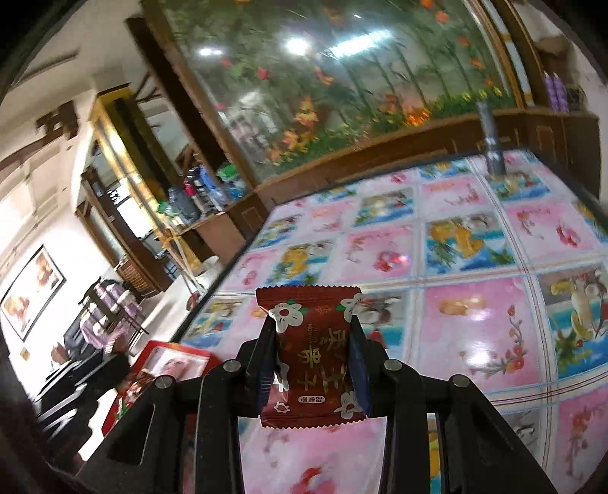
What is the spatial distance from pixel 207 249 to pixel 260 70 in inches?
67.38

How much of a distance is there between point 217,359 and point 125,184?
2.507 metres

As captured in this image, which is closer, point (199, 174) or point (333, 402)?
point (333, 402)

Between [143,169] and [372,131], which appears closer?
[372,131]

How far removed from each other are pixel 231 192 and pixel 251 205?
175 millimetres

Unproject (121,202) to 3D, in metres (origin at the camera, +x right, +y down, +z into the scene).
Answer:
(-3.924, -1.216, 3.548)

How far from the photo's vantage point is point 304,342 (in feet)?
0.333

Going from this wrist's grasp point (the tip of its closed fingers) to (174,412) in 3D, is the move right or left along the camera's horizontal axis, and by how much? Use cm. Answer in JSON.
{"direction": "left", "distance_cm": 4.5}

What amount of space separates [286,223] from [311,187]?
0.841 meters

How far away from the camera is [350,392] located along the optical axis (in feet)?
0.324

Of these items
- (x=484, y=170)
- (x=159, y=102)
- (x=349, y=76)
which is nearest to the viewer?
(x=484, y=170)

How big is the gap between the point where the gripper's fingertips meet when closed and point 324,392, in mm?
41

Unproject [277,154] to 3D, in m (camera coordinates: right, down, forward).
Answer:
(-0.211, -0.681, 1.376)

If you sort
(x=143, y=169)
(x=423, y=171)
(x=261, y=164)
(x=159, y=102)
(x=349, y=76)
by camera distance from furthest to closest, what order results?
(x=159, y=102) > (x=143, y=169) > (x=261, y=164) > (x=349, y=76) > (x=423, y=171)

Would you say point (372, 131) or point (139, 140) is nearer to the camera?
point (372, 131)

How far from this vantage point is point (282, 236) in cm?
57.6

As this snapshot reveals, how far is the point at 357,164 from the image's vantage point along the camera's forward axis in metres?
1.208

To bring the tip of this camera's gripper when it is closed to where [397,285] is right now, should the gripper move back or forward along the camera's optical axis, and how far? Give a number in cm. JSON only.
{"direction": "forward", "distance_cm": 15.2}

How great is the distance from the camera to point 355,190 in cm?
57.7

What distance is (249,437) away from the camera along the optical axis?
7.76 inches

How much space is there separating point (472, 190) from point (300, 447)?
47.9 centimetres

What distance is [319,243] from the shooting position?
45.9cm

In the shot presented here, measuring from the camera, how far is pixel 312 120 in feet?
3.798

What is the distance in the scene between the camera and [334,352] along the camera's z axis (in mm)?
102

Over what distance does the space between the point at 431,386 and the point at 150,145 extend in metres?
2.597

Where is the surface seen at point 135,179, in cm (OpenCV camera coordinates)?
(-165.7, -77.6, 165.5)

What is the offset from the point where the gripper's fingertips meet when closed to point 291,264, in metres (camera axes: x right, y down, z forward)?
(-0.038, -0.031, 0.323)
